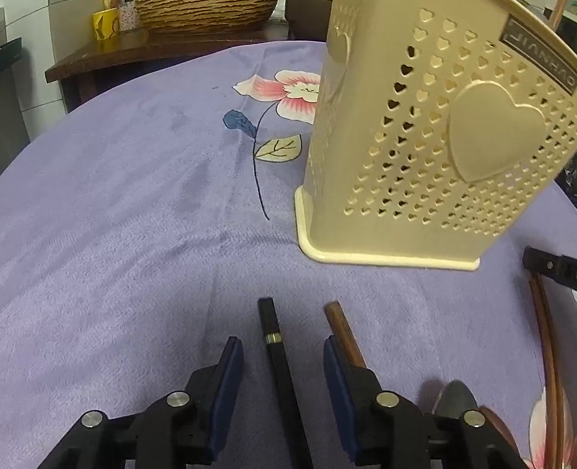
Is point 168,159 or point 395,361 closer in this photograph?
point 395,361

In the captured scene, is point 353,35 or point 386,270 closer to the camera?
point 353,35

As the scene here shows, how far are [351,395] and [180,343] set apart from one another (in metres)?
0.081

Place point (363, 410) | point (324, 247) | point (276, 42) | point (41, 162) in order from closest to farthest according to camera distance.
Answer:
point (363, 410), point (324, 247), point (41, 162), point (276, 42)

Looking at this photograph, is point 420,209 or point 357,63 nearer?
point 357,63

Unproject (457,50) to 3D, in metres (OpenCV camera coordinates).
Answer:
(0.055, -0.063, 0.072)

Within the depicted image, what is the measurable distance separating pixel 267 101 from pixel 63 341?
10.79 inches

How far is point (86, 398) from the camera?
9.2 cm

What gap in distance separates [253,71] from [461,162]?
0.318 metres

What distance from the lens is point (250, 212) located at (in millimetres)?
176

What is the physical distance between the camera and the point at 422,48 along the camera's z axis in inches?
2.90

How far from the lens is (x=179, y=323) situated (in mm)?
124

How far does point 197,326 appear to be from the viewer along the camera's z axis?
12.5cm

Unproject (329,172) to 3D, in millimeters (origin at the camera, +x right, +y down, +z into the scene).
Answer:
(17, -27, 122)

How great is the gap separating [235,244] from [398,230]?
0.287 ft

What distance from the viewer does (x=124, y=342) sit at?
0.113 m

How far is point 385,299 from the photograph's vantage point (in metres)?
0.151

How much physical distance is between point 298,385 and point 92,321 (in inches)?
4.07

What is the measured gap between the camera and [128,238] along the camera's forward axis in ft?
0.494

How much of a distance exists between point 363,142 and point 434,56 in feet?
0.144

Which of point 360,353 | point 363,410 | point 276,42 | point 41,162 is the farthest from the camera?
point 276,42

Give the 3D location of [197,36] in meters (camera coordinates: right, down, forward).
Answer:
(-0.206, -0.471, 0.552)

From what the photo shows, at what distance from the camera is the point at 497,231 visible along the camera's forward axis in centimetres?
14.9
